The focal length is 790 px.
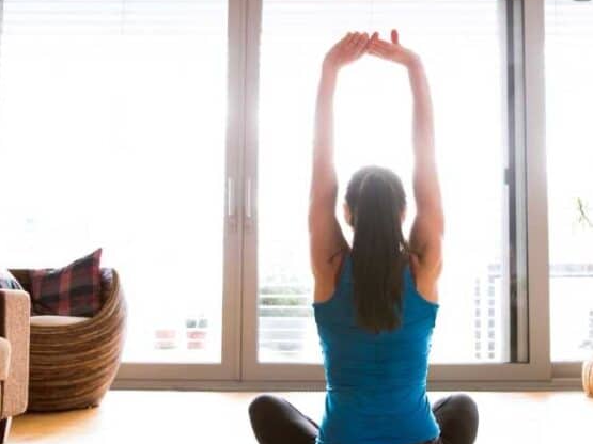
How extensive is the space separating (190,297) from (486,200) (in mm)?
1922

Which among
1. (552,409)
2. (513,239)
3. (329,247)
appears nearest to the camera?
(329,247)

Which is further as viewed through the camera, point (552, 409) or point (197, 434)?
point (552, 409)

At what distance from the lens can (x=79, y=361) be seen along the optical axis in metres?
3.84

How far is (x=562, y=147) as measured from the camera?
4.89m

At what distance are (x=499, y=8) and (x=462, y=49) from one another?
0.35 meters

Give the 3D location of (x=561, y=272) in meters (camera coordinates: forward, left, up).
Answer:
(4.81, -1.65, -0.32)

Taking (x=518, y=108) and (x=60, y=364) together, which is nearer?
(x=60, y=364)

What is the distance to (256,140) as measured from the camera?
15.8 feet

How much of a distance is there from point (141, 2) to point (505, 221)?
2.68 m

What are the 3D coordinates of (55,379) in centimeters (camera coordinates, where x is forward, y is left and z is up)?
(381, 115, -75)

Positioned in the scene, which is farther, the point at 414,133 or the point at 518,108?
the point at 518,108

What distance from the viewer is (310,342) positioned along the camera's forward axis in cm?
474

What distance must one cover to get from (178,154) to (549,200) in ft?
7.66

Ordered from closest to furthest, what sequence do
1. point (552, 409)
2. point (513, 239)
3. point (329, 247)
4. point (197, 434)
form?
point (329, 247) → point (197, 434) → point (552, 409) → point (513, 239)

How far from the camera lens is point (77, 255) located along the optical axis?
4.91 metres

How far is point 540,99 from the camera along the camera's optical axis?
15.6ft

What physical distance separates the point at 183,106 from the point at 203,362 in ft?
5.25

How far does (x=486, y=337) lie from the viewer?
15.6ft

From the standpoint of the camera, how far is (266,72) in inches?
195

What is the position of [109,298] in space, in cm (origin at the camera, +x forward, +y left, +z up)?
(407, 95, -39)

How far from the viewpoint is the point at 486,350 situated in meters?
4.74

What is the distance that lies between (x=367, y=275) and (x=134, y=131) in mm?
3621
